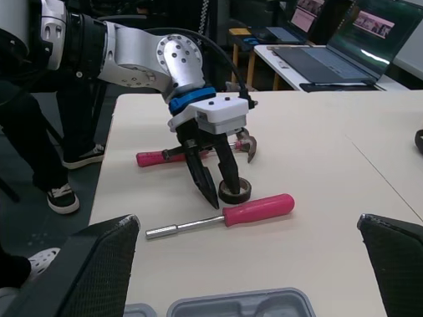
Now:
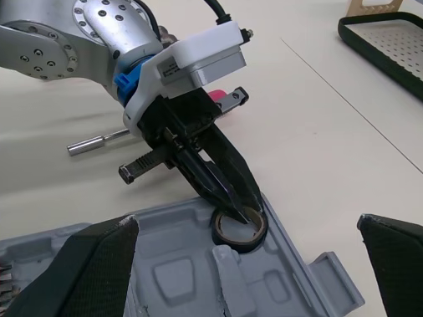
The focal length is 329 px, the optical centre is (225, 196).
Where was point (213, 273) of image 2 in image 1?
out of view
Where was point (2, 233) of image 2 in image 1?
hidden
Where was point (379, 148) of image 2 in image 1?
out of view
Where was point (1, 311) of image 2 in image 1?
out of view
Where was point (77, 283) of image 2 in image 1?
on the gripper
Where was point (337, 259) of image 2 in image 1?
out of view
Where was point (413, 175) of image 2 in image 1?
out of view
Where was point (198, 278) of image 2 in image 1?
out of view
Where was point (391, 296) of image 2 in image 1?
on the gripper
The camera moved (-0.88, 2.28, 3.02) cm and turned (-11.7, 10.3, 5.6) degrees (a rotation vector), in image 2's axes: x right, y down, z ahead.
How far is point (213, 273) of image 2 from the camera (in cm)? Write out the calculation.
Match in image 1: out of view, so can't triangulate
Depth by eye ≈ 23.1 cm
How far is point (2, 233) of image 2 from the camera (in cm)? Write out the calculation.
Match in image 1: hidden, so can't triangulate
Depth by eye ≈ 24.4 cm
